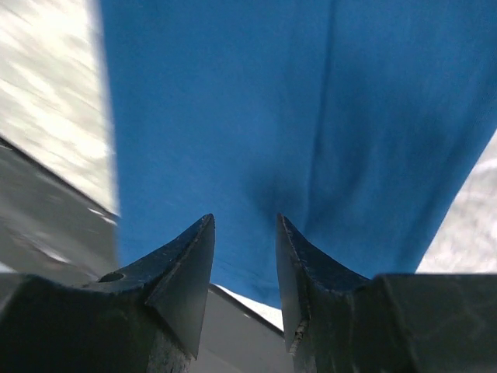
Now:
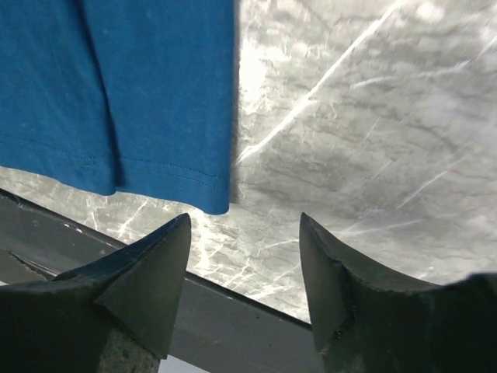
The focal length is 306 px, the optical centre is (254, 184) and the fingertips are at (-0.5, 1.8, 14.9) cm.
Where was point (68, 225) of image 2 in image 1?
[97, 212]
